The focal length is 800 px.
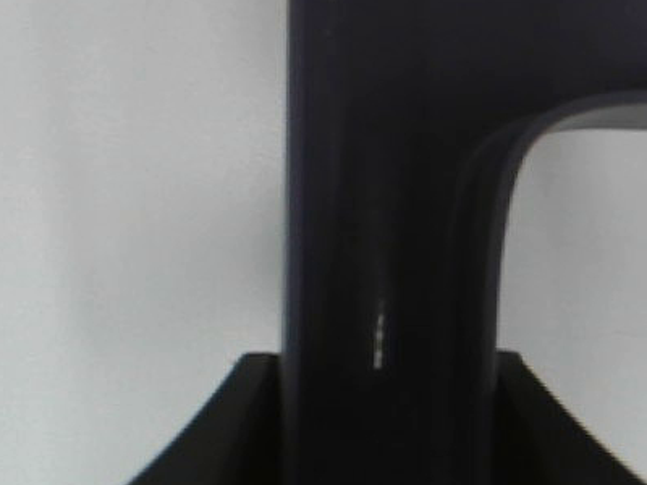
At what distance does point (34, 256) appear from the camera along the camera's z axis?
0.196 meters

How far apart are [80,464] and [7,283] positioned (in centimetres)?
4.8

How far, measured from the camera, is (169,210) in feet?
0.634

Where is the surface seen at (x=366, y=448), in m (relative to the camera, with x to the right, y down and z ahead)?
(0.007, 0.031, 0.123)

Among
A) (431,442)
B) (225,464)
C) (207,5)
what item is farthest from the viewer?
(207,5)

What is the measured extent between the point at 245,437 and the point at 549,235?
0.118 meters

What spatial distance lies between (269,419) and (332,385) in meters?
0.018

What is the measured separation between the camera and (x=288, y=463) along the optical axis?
12.2cm

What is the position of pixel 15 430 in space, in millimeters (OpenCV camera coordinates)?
(-75, 46, 204)

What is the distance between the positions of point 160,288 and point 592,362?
10.8 cm

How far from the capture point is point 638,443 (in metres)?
0.200

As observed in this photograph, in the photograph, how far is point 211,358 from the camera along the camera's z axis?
200 mm

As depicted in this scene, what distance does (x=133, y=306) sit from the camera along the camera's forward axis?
0.198m

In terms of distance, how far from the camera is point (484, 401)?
0.110m

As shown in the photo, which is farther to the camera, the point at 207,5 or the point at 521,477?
the point at 207,5

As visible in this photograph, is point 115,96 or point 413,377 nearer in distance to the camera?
point 413,377

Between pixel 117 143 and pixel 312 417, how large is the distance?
0.314ft

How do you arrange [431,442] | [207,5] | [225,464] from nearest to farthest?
[225,464]
[431,442]
[207,5]

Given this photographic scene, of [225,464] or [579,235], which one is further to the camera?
[579,235]

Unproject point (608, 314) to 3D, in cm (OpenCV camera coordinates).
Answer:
(7.0, 1.8, 19.4)

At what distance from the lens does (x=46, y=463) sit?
0.206 m

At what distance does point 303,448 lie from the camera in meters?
0.123

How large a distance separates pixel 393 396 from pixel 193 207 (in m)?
0.087
